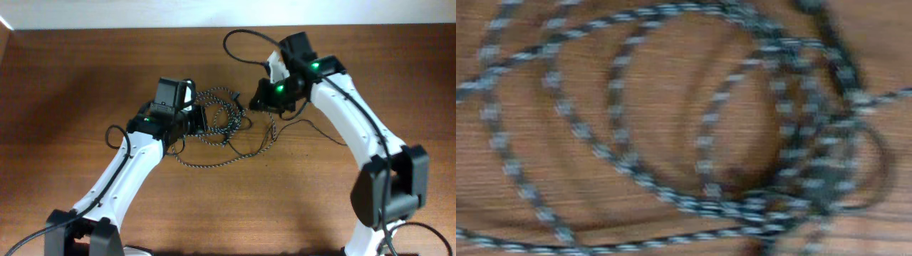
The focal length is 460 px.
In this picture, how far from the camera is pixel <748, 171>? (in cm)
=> 23.1 cm
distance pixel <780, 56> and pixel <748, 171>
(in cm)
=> 6.3 cm
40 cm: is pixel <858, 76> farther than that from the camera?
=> no
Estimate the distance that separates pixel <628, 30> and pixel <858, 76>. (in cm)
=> 12.7 cm
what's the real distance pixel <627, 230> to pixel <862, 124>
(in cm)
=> 13.9 cm
